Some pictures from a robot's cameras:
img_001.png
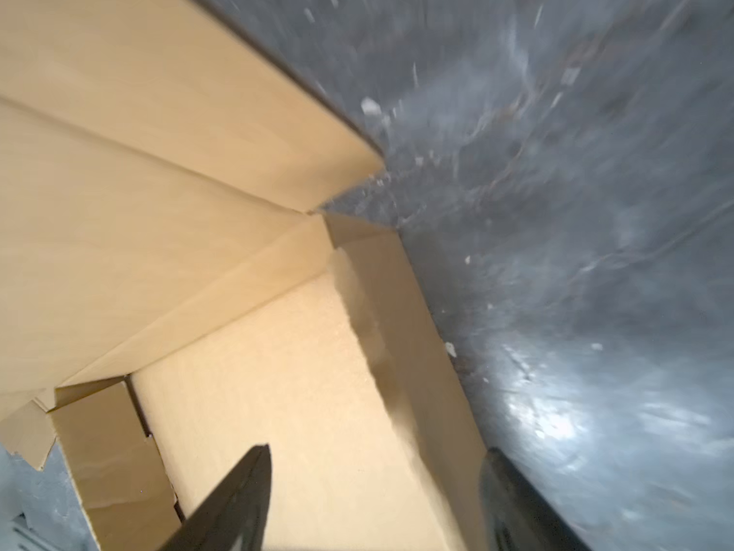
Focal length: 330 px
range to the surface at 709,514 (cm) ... 11.0
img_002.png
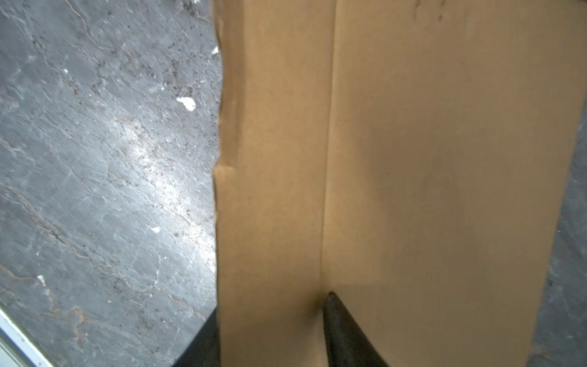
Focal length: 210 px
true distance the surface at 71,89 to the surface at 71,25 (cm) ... 3.7
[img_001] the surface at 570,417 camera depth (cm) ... 12.6
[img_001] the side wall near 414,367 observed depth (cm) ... 11.4
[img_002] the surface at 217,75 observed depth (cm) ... 14.5
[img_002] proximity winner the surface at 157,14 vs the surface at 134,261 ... surface at 157,14
